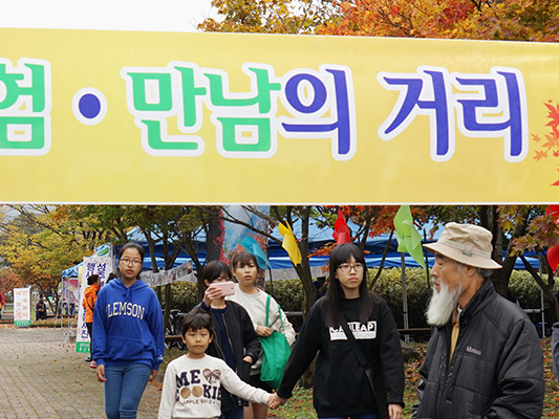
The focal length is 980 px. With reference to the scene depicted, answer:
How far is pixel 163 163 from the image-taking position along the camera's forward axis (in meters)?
4.64

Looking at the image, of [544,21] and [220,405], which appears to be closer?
[220,405]

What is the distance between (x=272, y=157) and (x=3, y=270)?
57206mm

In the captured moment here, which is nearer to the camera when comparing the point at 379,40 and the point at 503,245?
the point at 379,40

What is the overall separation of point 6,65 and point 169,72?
2.58ft

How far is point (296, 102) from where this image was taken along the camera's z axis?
4891mm

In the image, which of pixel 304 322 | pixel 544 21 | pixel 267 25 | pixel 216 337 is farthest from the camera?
pixel 267 25

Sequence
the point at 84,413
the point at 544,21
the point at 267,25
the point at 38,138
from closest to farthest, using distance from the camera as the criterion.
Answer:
the point at 38,138 < the point at 544,21 < the point at 84,413 < the point at 267,25

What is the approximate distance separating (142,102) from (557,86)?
84.1 inches

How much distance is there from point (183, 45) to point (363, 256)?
74.4 inches

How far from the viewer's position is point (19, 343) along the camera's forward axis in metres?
30.7

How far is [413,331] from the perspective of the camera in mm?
19114

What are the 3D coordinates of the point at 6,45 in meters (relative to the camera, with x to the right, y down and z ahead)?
(-1.31, -0.79, 4.59)

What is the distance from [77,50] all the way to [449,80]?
1.89m

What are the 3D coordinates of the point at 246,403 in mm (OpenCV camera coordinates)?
(-255, 1505, 7544)

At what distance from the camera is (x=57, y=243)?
3984 centimetres

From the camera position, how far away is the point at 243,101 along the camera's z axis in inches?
189

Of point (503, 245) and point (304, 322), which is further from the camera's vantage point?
point (503, 245)

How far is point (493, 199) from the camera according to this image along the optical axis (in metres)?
5.07

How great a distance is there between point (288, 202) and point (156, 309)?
3535 mm

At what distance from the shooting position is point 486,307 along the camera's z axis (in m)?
4.25

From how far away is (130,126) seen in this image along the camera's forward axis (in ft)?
15.3

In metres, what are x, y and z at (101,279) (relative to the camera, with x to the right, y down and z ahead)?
(-3.84, 1.50, 20.73)
